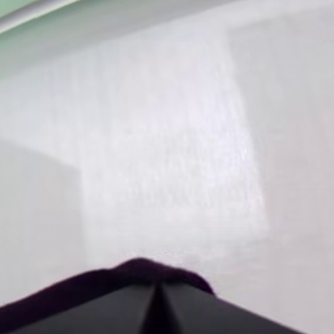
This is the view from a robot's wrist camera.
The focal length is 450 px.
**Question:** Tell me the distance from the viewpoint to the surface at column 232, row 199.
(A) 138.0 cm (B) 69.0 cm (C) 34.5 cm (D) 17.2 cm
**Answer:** (B)

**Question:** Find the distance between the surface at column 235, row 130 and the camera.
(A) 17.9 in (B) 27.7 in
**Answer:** (B)

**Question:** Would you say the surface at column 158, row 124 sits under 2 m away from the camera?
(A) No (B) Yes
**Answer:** (B)

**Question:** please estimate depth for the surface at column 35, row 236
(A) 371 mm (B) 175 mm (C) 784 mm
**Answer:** (C)

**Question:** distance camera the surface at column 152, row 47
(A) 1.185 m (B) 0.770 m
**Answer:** (B)

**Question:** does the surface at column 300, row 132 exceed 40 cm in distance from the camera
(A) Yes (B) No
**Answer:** (A)

